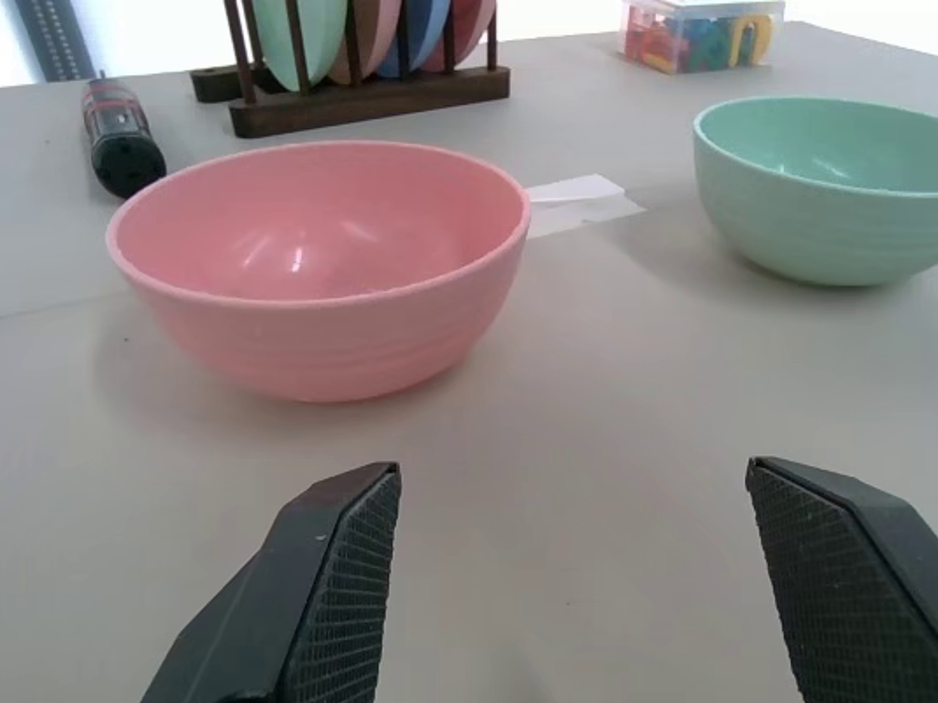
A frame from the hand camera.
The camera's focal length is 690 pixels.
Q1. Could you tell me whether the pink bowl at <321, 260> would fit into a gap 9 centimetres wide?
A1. no

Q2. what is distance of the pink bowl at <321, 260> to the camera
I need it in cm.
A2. 29.9

